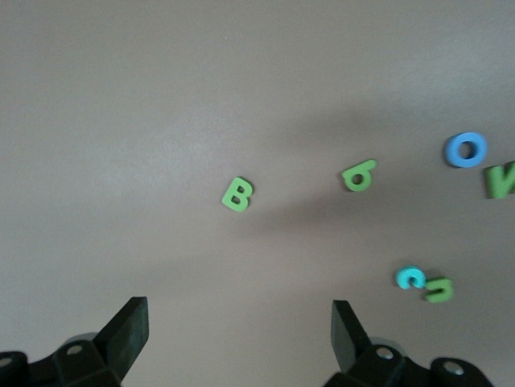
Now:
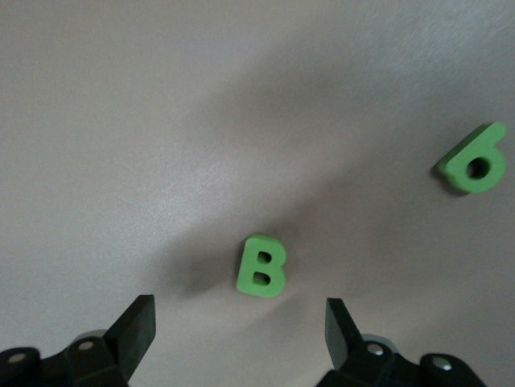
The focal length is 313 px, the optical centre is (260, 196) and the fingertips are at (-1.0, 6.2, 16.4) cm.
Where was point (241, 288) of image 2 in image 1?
[224, 202]
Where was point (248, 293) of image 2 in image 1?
[227, 205]
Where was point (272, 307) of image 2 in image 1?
[239, 217]
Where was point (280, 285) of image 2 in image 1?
[244, 205]
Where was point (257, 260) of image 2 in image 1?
[237, 189]
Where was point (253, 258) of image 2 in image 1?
[235, 188]
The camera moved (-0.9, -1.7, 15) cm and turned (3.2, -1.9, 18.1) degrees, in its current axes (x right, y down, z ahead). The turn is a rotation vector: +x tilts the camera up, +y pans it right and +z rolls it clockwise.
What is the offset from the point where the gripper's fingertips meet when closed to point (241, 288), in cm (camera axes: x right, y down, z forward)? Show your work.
Match in image 1: (224, 202)
Lens distortion: small
Without the rotation = (224, 202) rotated by (-3.2, 1.9, -18.1) degrees = (241, 228)
Parallax in y = 228 − 288 = -60 px
Pixels from centre = 228 − 196 = 32 px
Depth = (focal length × move down − pixels from centre × move ahead) ÷ parallax = (313 × (-1.7) − 32 × 15) ÷ (-60) = (-532.1 − 480) ÷ (-60) = -1012.1 ÷ (-60) = 16.9 cm
Right of the camera = (x − centre x) × depth ÷ focal length = (241 − 260) × 16.9 ÷ 313 = -1.0 cm
Down from the camera = (y − centre y) × depth ÷ focal length = (288 − 196) × 16.9 ÷ 313 = 5.0 cm
From the fingertips = (right, down, depth) − fingertips = (-1.0, 5.0, 16.9) − (-1.0, 6.2, 16.4) = (0.0, -1.2, 0.5) cm
Would the fingertips close on that exact spot? maybe
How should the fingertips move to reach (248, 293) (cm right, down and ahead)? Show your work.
Match in image 1: (227, 205)
Lens distortion: small
Without the rotation = (227, 205) rotated by (-3.2, 1.9, -18.1) degrees = (244, 230)
Parallax in y = 230 − 293 = -63 px
Pixels from centre = 230 − 196 = 34 px
Depth = (focal length × move down − pixels from centre × move ahead) ÷ parallax = (313 × (-1.7) − 34 × 15) ÷ (-63) = (-532.1 − 510) ÷ (-63) = -1042.1 ÷ (-63) = 16.5 cm
Right of the camera = (x − centre x) × depth ÷ focal length = (248 − 260) × 16.5 ÷ 313 = -0.6 cm
Down from the camera = (y − centre y) × depth ÷ focal length = (293 − 196) × 16.5 ÷ 313 = 5.1 cm
From the fingertips = (right, down, depth) − fingertips = (-0.6, 5.1, 16.5) − (-1.0, 6.2, 16.4) = (0.4, -1.1, 0.1) cm
Would the fingertips close on that exact spot? maybe
